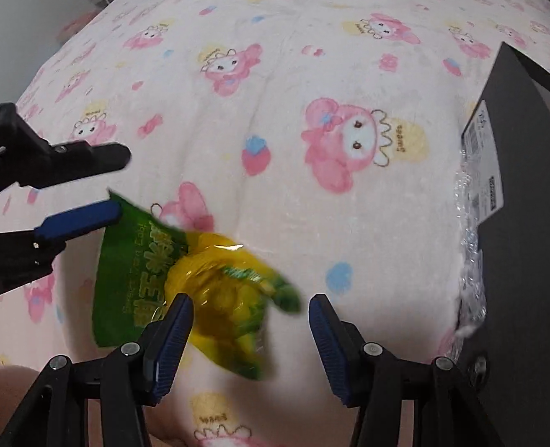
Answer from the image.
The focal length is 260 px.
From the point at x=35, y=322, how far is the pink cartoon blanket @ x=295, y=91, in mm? 343 millimeters
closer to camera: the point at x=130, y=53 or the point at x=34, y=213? the point at x=34, y=213
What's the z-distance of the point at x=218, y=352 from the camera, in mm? 140 millimeters
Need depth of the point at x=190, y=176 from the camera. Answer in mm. 195 millimeters
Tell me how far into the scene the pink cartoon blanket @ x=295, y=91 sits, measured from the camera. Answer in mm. 208 millimeters
